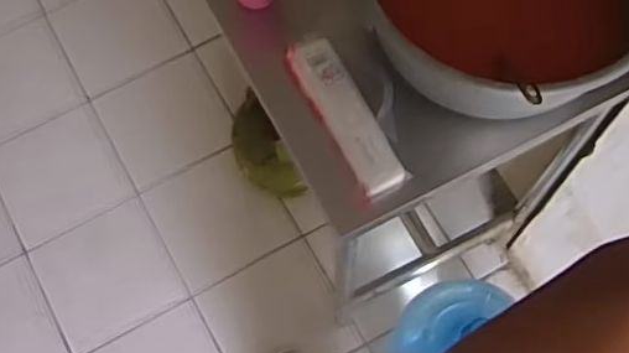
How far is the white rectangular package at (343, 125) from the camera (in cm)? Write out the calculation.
Opposite edges: (300, 42), (391, 188)
True size ≈ 21.5 cm
Size in the image = √((391 - 300)² + (188 - 42)²) = 172 px
Focal length ≈ 700 px
Distance = focal length · true size / size in the image = 700 · 21.5 / 172 = 87.5 cm
